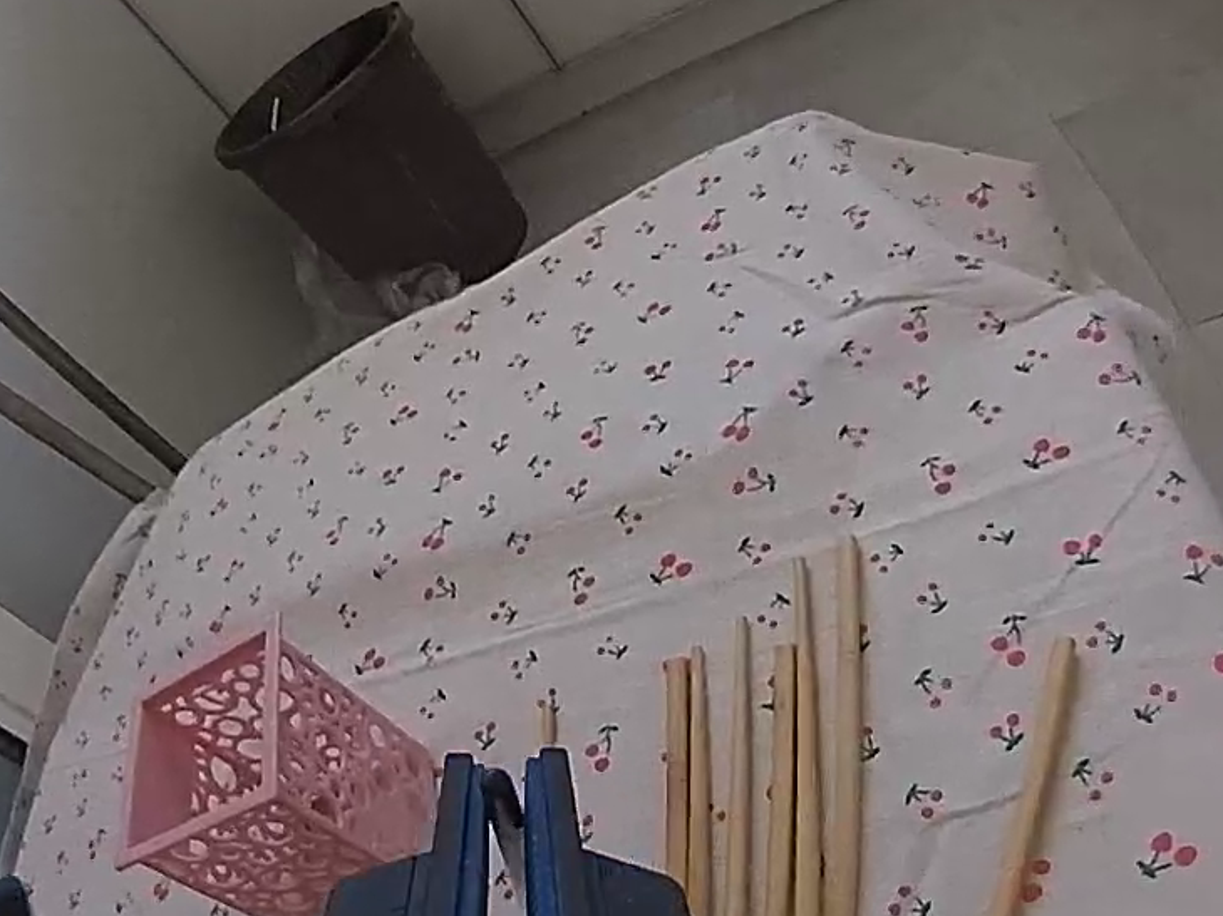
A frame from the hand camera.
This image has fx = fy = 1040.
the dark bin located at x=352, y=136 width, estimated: 21 centimetres
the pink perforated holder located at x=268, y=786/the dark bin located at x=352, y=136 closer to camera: the pink perforated holder
